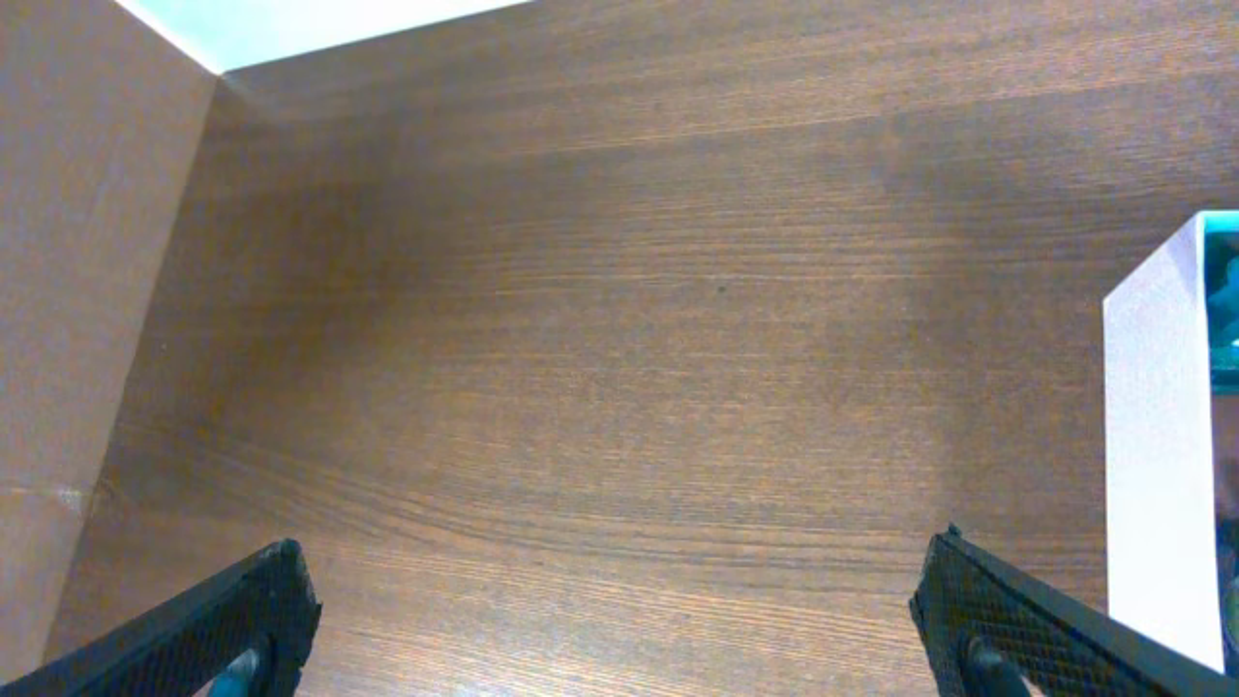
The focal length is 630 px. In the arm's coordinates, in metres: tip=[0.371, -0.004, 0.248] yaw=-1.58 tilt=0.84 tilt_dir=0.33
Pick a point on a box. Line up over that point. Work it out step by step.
Box: pixel (1168, 397)
Where the gripper would land: (791, 565)
Error right in the picture ≈ 0.148 m
Error up in the picture ≈ 0.060 m
Picture right, in the arm's axes = (cos(yaw), sin(yaw)) = (cos(-1.58), sin(-1.58)) = (-0.009, -1.000)
Picture up, in the arm's axes = (-sin(yaw), cos(yaw)) = (1.000, -0.009)
Move = error right × picture right + error up × picture up = 0.148 × (-0.009, -1.000) + 0.060 × (1.000, -0.009) = (0.059, -0.149) m
New position = tip + move = (0.371, -0.004) + (0.059, -0.149) = (0.430, -0.153) m
Distance to move = √(0.059² + (-0.149)²) = 0.160 m
Lined up before the move (within 0.02 m)? 0.160 ≥ 0.02, so no
